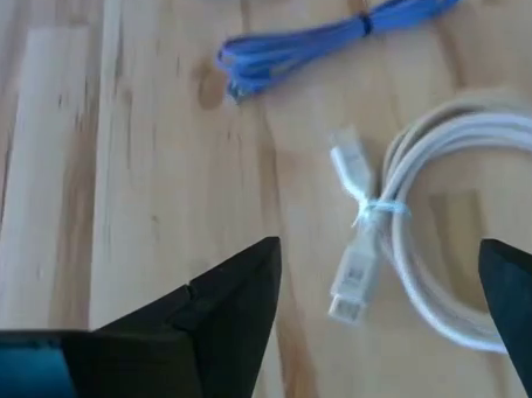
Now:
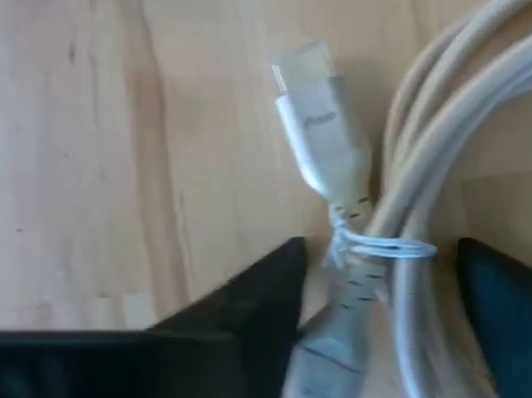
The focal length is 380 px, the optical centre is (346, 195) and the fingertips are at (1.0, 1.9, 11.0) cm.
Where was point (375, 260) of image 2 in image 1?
[383, 212]
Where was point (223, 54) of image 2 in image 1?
[305, 135]
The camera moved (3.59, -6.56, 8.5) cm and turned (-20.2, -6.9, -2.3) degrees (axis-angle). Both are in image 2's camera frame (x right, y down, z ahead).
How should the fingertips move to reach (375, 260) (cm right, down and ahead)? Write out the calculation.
Match in image 1: (383, 212)
Lens distortion: small
Corrected for the turn = (383, 212) rotated by (20.2, 6.9, 2.3) degrees = (435, 76)
Shift in y = 76 − 260 = -184 px
Pixels from centre = 76 − 195 = -119 px
Depth = (focal length × move down − pixels from centre × move ahead) / shift = (380 × (-6.56) − (-119) × 8.5) / (-184) = (-2492.8 − (-1011.5)) / (-184) = -1481.3 / (-184) = 8.1 cm
Right of the camera = (x − centre x) × depth / focal length = (375 − 346) × 8.1 / 380 = 0.6 cm
Down from the camera = (y − centre y) × depth / focal length = (260 − 195) × 8.1 / 380 = 1.4 cm
Offset = (right, down, depth) − fingertips = (0.6, 1.4, 8.1) − (1.0, 1.9, 11.0) = (-0.4, -0.5, -2.9) cm
Is that point where the fingertips would close? maybe
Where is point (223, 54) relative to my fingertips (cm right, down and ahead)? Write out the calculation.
Match in image 1: (305, 135)
Lens distortion: small
Corrected for the turn = (305, 135) rotated by (20.2, 6.9, 2.3) degrees = (355, -17)
Shift in x = 355 − 223 = 132 px
Pixels from centre = 355 − 346 = 9 px
Depth = (focal length × move right − pixels from centre × move ahead) / shift = (380 × 3.59 − 9 × 8.5) / 132 = (1364.2 − 76.5) / 132 = 1287.7 / 132 = 9.8 cm
Right of the camera = (x − centre x) × depth / focal length = (223 − 346) × 9.8 / 380 = -3.2 cm
Down from the camera = (y − centre y) × depth / focal length = (54 − 195) × 9.8 / 380 = -3.6 cm
Offset = (right, down, depth) − fingertips = (-3.2, -3.6, 9.8) − (1.0, 1.9, 11.0) = (-4.2, -5.5, -1.2) cm
Is that point where the fingertips would close? no
